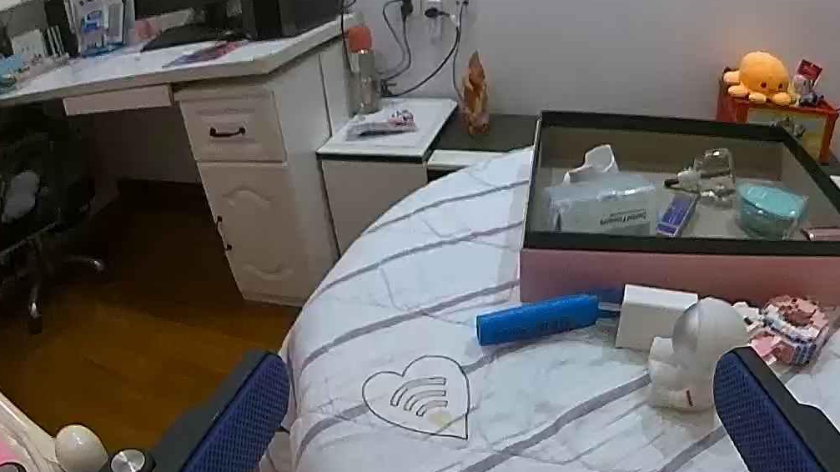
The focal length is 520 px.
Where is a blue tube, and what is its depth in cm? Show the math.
Location: (575, 310)
Edge pixels: (477, 332), (599, 307)
Size in pixels = √((599 − 477)² + (332 − 307)²) = 125 px
True size ≈ 8.2 cm
Distance from the camera = focal length × true size / size in pixels = 520 × 8.2 / 125 = 34.1 cm
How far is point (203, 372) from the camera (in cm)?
116.4
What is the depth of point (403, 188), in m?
1.312
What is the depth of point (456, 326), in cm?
33.9
